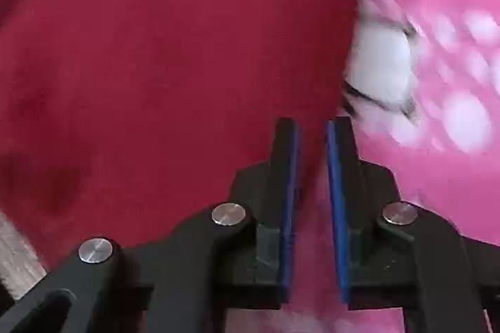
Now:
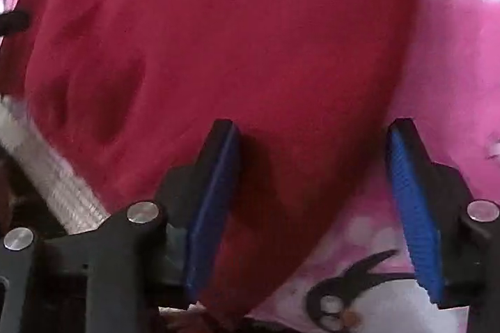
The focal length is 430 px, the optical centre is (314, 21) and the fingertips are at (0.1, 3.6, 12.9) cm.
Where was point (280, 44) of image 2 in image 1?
[217, 162]
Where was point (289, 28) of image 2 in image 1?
[224, 149]
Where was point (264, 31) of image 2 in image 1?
[203, 147]
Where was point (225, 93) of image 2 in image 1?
[167, 195]
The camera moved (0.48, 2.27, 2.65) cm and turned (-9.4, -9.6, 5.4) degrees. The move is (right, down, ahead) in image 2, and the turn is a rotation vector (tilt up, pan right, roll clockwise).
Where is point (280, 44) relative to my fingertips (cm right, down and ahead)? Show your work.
In image 1: (217, 162)
Lens distortion: too large to triangulate
Depth by eye ≈ 14.6 cm
Right of the camera = (x - centre x) × depth / focal length = (280 - 314) × 14.6 / 430 = -1.2 cm
Down from the camera = (y - centre y) × depth / focal length = (44 - 21) × 14.6 / 430 = 0.8 cm
Offset = (right, down, depth) - fingertips = (-1.2, 0.8, 14.6) - (0.1, 3.6, 12.9) = (-1.3, -2.8, 1.7) cm
Is that point where the fingertips would close? no
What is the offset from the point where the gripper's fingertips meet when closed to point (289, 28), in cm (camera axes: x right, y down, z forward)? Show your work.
In image 1: (224, 149)
Lens distortion: too large to triangulate
Depth by eye ≈ 14.7 cm
Right of the camera = (x - centre x) × depth / focal length = (289 - 314) × 14.7 / 430 = -0.9 cm
Down from the camera = (y - centre y) × depth / focal length = (28 - 21) × 14.7 / 430 = 0.2 cm
Offset = (right, down, depth) - fingertips = (-0.9, 0.2, 14.7) - (0.1, 3.6, 12.9) = (-1.0, -3.4, 1.8) cm
Is that point where the fingertips would close? no
